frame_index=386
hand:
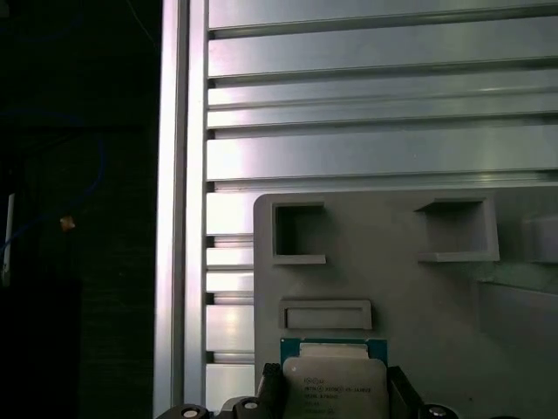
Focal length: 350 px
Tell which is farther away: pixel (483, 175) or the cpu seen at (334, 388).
pixel (483, 175)
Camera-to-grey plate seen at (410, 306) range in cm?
22.1
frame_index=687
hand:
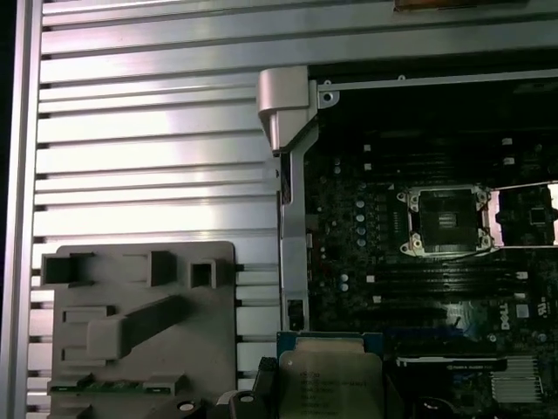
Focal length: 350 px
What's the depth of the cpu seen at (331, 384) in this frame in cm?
12.0
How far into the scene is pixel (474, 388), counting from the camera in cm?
33.8
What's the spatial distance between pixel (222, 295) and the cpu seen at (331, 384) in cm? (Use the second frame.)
28.3
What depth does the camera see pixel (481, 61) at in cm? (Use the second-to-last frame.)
24.0
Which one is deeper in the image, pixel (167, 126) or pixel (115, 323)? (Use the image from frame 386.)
pixel (115, 323)
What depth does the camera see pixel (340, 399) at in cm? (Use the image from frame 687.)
11.9
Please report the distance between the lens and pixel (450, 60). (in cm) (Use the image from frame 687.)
22.6
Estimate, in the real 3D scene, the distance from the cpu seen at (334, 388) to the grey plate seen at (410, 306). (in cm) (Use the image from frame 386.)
11.9
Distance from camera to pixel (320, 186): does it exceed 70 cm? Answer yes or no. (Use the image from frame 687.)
no
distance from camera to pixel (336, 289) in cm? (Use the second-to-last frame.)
22.6
